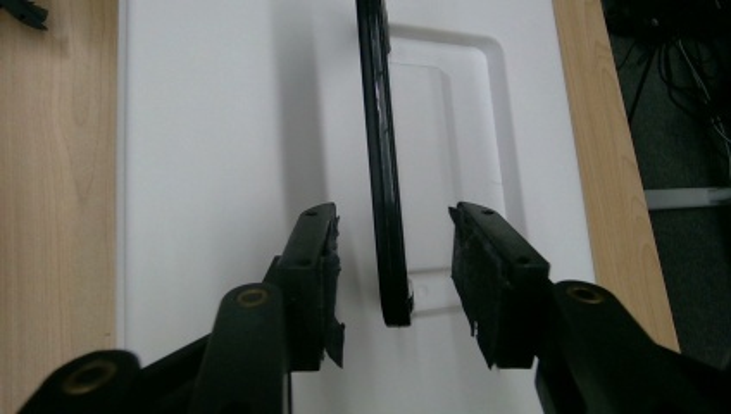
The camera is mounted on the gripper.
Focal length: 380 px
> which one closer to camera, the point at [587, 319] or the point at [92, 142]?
point at [587, 319]
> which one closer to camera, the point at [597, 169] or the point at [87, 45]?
point at [87, 45]
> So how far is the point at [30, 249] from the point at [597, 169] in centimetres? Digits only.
45.5
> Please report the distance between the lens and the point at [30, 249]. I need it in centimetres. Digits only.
22.1
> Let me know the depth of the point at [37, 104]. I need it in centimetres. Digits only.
23.3
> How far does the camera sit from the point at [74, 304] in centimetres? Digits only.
22.3
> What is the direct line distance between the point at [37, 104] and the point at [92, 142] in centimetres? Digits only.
3.8
